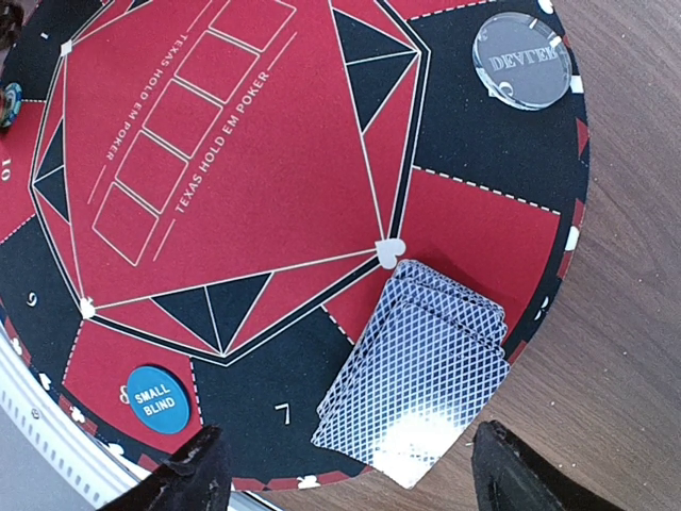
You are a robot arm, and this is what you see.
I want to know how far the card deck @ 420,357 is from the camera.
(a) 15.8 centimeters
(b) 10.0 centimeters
(a) 15.8 centimeters

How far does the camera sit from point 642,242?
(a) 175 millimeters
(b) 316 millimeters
(a) 175 millimeters

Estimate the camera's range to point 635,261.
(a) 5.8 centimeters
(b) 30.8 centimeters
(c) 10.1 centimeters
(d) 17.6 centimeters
(d) 17.6 centimeters

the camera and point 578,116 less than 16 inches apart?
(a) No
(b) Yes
(b) Yes

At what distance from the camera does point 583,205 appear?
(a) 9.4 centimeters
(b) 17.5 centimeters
(b) 17.5 centimeters

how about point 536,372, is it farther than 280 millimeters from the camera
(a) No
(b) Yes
(a) No

